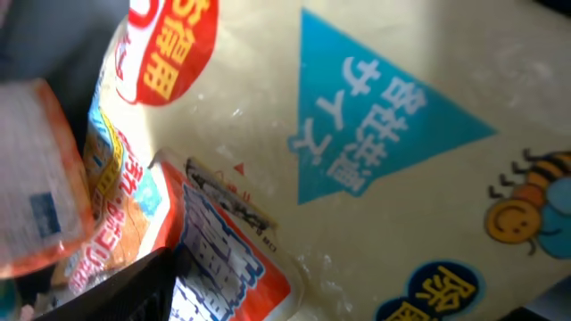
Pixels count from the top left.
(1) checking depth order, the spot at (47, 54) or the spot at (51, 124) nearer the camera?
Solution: The spot at (51, 124) is closest.
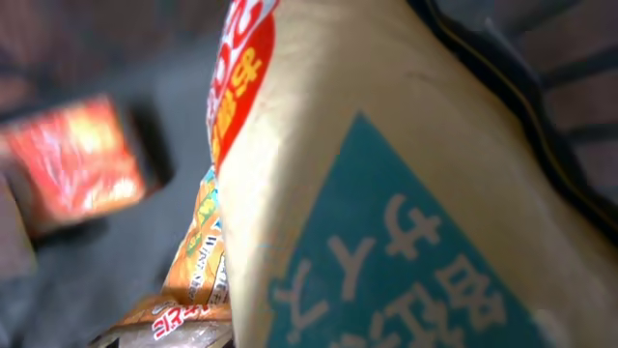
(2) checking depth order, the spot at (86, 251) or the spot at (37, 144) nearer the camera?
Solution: The spot at (37, 144) is closest.
